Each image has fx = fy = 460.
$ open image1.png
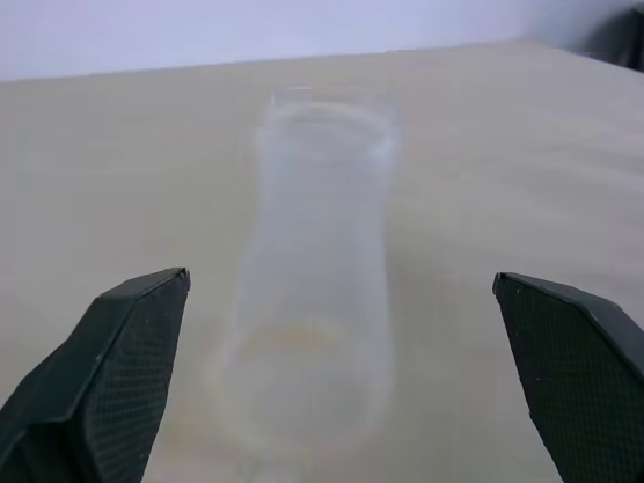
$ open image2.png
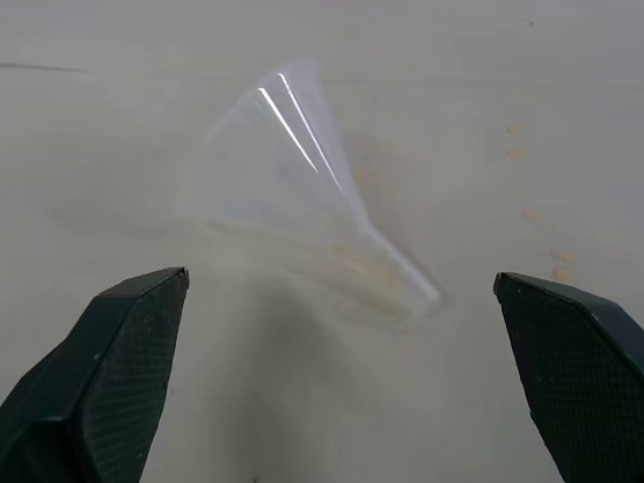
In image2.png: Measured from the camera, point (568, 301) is 76 millimeters away.
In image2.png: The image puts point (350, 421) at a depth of 114 millimeters.
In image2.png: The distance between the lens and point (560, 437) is 76 millimeters.
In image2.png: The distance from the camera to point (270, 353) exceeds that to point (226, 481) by 24 millimeters.
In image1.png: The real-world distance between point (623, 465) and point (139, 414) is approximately 71 millimeters.
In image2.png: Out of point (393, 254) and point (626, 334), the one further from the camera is point (393, 254).
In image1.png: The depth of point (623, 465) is 62 millimeters.
